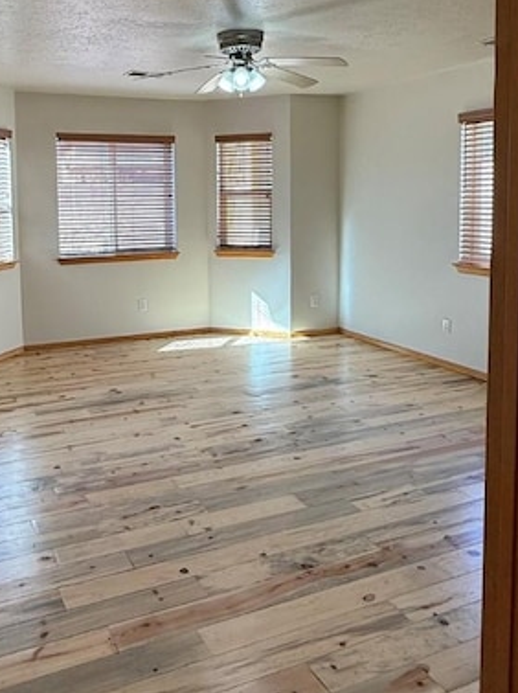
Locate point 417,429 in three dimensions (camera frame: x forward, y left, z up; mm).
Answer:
(4278, -976, -464)

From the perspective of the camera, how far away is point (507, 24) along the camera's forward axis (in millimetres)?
1309

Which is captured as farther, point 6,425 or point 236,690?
point 6,425

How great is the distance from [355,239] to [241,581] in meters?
4.34

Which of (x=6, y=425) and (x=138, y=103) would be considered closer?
(x=6, y=425)

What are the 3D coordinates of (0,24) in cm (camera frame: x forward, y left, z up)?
(305, 144, 181)

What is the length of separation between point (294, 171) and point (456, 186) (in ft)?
5.34

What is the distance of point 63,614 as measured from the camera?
2388 mm

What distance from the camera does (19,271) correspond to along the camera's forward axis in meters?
5.58

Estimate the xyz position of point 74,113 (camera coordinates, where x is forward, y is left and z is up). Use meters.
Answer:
(5.47, 1.78, 2.27)

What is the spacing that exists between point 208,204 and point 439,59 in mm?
2783

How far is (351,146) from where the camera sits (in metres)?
6.12

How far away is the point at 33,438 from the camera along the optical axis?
12.8ft

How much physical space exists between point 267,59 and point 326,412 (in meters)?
2.48

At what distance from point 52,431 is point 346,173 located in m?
3.92

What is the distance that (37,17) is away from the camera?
294cm

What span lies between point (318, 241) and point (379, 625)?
448cm

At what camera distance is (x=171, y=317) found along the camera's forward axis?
6534 millimetres

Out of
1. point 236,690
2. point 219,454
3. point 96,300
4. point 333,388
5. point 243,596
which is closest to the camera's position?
point 236,690

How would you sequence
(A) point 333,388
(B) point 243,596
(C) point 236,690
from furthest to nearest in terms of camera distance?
(A) point 333,388, (B) point 243,596, (C) point 236,690

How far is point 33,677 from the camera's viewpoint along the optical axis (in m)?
2.10

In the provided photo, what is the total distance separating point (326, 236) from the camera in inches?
254

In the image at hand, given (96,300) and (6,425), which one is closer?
(6,425)
